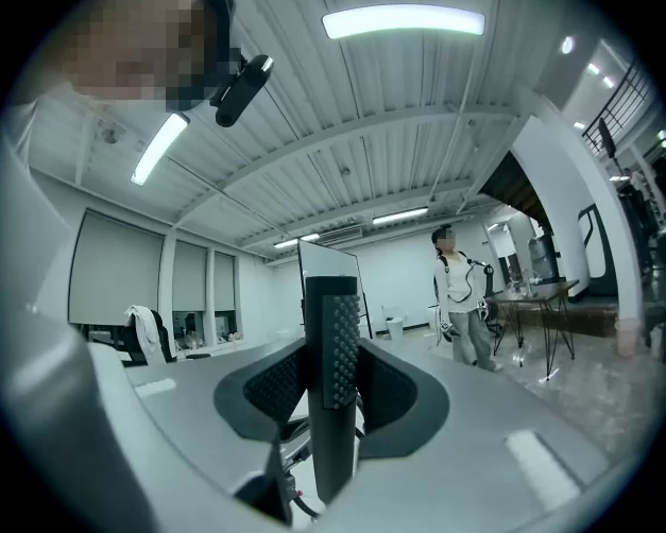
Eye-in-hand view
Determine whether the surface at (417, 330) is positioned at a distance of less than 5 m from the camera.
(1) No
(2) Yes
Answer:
2
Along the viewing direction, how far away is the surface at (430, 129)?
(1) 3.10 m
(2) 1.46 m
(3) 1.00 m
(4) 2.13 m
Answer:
2
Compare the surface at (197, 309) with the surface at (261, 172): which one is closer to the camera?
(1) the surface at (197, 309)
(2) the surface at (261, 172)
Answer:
2
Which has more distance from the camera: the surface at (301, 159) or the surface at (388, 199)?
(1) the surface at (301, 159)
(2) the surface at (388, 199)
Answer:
2
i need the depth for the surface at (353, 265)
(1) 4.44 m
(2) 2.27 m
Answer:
2
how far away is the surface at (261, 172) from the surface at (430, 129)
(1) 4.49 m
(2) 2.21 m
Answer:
2
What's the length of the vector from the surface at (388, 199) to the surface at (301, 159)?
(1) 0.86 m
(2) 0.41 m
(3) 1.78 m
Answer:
3
